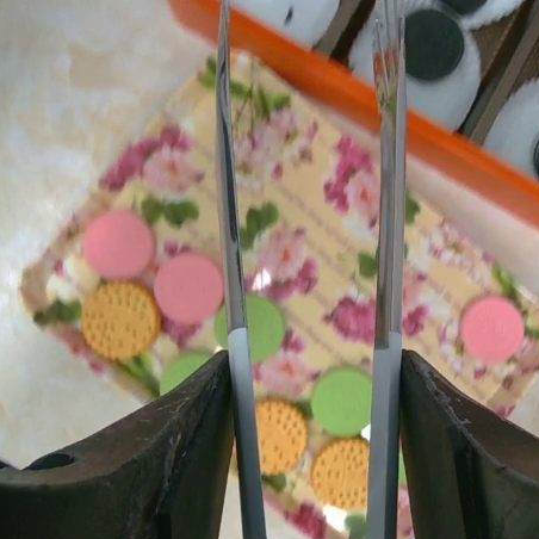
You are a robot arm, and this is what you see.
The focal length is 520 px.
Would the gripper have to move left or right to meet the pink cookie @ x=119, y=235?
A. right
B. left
B
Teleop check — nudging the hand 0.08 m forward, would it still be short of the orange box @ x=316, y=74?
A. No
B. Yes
B
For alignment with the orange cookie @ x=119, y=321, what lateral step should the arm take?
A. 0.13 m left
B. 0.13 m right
A
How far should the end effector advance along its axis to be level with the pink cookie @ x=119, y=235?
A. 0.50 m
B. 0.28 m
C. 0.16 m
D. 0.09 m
C
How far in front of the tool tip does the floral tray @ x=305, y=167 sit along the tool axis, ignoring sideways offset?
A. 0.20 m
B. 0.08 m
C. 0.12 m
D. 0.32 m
A
